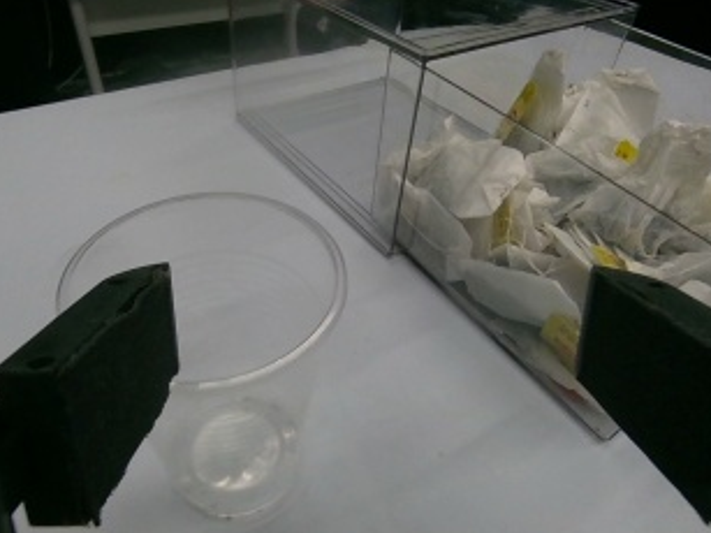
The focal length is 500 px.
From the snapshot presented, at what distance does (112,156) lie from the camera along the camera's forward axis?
1.068 ft

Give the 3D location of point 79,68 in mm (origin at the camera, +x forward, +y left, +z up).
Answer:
(1693, 965, 693)

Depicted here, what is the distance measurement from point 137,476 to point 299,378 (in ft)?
0.331

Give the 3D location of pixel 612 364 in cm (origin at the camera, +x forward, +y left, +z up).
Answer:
(8.6, -4.3, -1.6)

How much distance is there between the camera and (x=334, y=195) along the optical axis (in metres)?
0.300

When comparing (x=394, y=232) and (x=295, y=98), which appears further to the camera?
(x=295, y=98)

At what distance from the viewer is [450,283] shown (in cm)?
25.1

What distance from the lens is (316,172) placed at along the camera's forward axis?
30.7 centimetres

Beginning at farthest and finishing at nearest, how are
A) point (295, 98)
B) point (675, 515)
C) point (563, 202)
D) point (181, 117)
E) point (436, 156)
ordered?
point (181, 117) → point (295, 98) → point (436, 156) → point (563, 202) → point (675, 515)

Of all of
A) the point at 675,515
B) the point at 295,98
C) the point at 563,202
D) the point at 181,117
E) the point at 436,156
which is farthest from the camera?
the point at 181,117

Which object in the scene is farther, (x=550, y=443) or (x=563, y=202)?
(x=563, y=202)

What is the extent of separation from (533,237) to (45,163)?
298 mm

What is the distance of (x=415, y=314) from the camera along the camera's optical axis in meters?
0.249

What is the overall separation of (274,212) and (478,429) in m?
0.124

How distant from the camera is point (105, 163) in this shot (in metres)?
0.319

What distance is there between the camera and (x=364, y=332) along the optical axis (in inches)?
9.36

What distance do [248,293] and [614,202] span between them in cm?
15.3

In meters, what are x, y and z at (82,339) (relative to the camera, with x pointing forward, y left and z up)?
(0.065, 0.036, -0.010)

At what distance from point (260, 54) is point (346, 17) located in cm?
9.9

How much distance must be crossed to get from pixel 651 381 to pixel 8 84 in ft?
5.749

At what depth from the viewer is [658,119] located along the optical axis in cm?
27.7

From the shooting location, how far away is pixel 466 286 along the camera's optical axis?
9.57 inches
